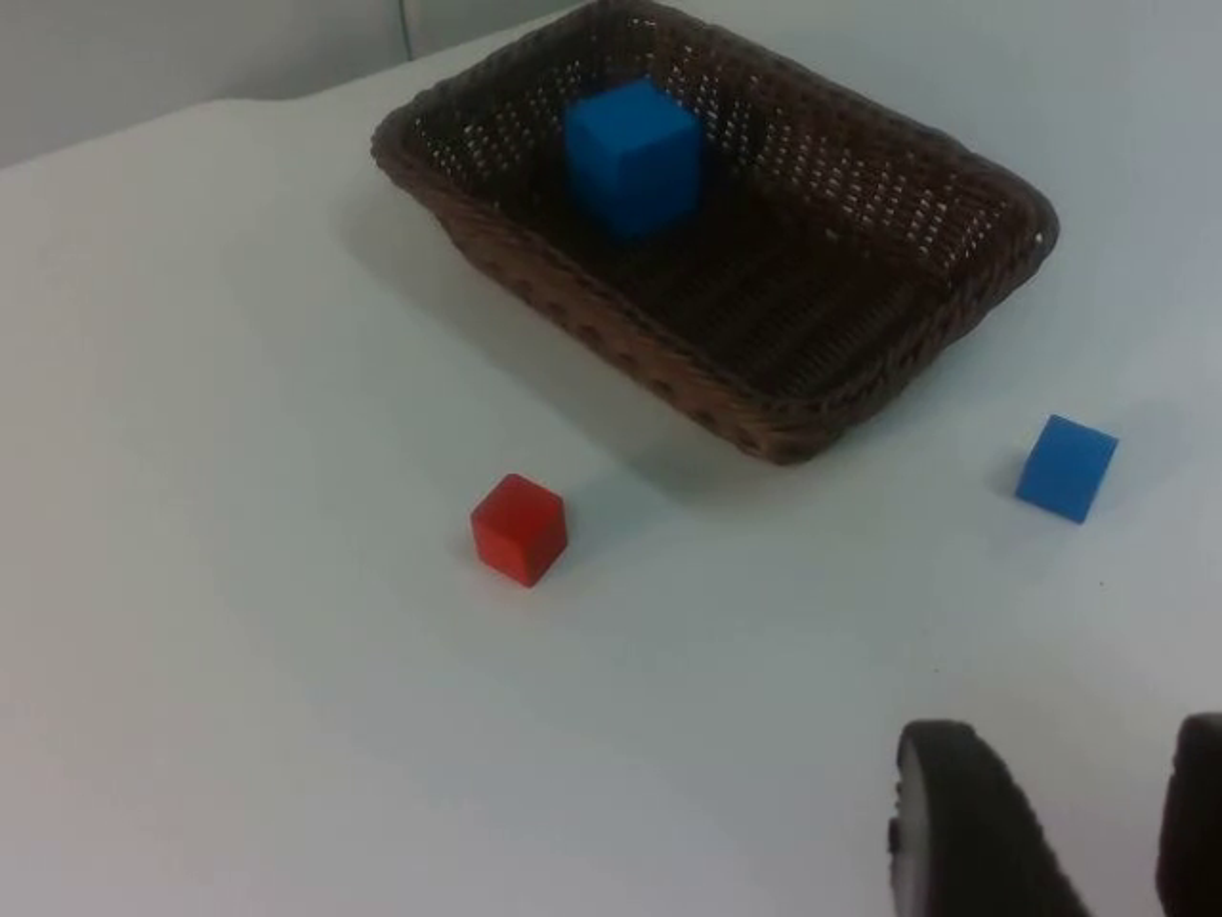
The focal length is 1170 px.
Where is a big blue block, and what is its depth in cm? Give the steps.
Location: (631, 138)
Endpoints: (632, 83), (632, 237)
Apparent span = 237 - 83 = 154 px
True span ≈ 7.7 cm
Depth = focal length * true span / apparent span = 1170 * 7.7 / 154 = 58.5 cm
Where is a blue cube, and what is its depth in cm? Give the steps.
Location: (1072, 457)
Endpoints: (1048, 508), (1083, 426)
Apparent span = sqrt((1083 - 1048)^2 + (508 - 426)^2) = 89 px
True span ≈ 3.7 cm
Depth = focal length * true span / apparent span = 1170 * 3.7 / 89 = 48.6 cm
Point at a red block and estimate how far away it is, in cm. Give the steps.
Location: (520, 526)
Endpoints: (490, 564), (550, 492)
Apparent span = sqrt((550 - 490)^2 + (564 - 492)^2) = 94 px
True span ≈ 3.9 cm
Depth = focal length * true span / apparent span = 1170 * 3.9 / 94 = 48.5 cm
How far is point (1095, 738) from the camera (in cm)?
13.3
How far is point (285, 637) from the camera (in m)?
0.47
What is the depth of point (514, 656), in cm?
45.9
